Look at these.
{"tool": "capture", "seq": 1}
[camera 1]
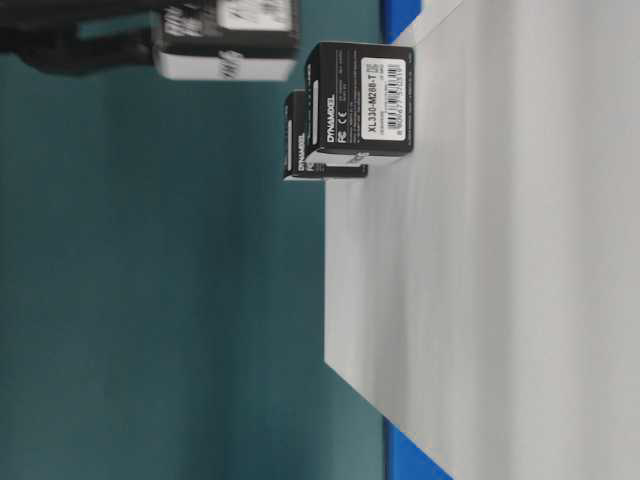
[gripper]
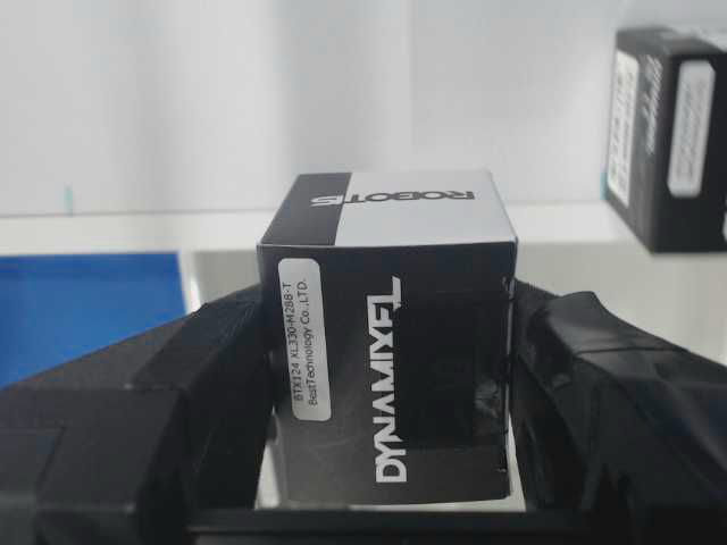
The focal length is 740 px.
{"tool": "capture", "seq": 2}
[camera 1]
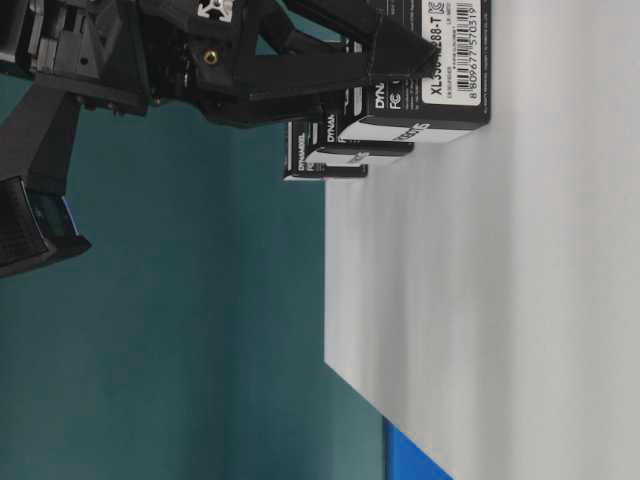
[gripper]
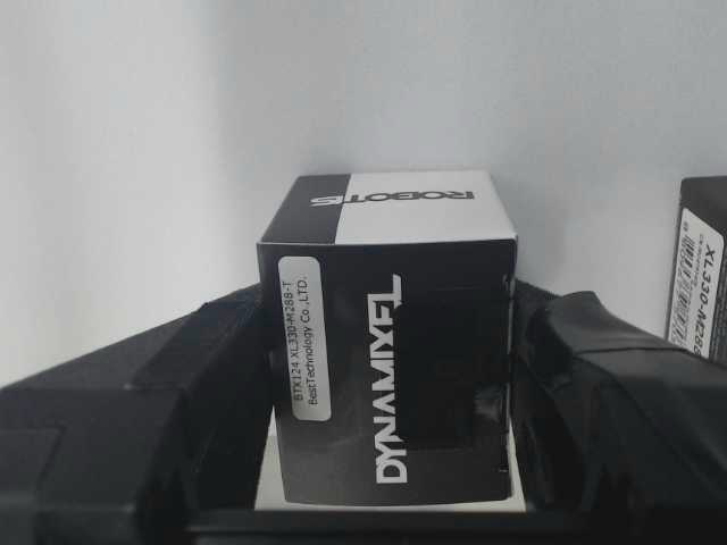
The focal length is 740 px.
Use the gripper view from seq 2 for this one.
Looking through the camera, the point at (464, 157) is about 17 cm away.
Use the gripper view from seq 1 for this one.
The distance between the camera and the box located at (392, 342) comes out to 14 cm.
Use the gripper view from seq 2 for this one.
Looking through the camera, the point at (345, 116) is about 17 cm away.
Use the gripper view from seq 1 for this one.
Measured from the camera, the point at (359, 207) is 15 cm away.
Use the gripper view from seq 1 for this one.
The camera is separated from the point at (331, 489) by 15 cm.
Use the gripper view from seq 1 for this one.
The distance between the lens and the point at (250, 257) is 36 cm.
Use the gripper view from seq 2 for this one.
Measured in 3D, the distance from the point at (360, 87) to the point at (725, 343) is 9 cm.
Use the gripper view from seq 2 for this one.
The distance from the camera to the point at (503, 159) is 17 cm.
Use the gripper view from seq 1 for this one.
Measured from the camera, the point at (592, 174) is 26 cm away.
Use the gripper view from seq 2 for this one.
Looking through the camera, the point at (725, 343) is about 14 cm away.
